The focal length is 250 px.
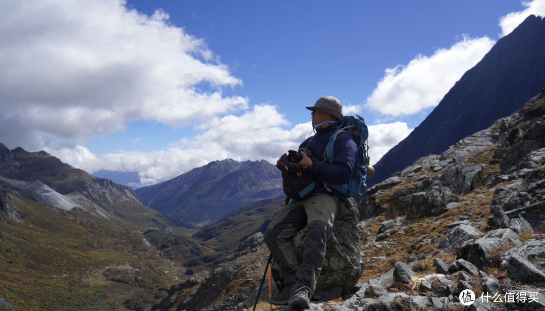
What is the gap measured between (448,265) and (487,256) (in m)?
0.87

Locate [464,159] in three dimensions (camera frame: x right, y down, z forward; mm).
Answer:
(26476, 523, 34531)

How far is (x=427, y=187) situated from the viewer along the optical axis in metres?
26.3

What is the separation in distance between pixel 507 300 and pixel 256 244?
147ft

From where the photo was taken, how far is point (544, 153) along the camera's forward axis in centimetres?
1705

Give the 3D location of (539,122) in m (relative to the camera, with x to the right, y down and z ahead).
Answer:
(22.83, -2.78, 21.34)

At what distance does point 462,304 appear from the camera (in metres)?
4.29

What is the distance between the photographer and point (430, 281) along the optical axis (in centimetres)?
547

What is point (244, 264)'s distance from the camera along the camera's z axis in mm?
33594

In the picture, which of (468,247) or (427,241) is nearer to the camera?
(468,247)

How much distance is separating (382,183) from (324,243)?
34.0 m

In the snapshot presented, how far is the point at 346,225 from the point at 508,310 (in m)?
3.66

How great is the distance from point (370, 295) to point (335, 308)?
1256 mm

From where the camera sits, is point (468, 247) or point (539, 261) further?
point (468, 247)

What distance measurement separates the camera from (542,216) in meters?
7.90

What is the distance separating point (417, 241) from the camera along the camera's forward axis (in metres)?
14.0

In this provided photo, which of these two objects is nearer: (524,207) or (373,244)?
(524,207)

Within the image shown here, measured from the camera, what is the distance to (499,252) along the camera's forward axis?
18.8ft

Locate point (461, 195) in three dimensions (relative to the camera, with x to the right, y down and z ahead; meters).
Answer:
(15.55, 3.30, 20.55)

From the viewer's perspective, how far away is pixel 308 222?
5285mm

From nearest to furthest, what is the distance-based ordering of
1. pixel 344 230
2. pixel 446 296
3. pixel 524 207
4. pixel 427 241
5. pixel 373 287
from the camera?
pixel 446 296 → pixel 373 287 → pixel 344 230 → pixel 524 207 → pixel 427 241

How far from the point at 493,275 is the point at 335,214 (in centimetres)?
321

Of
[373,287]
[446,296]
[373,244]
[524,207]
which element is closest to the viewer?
[446,296]
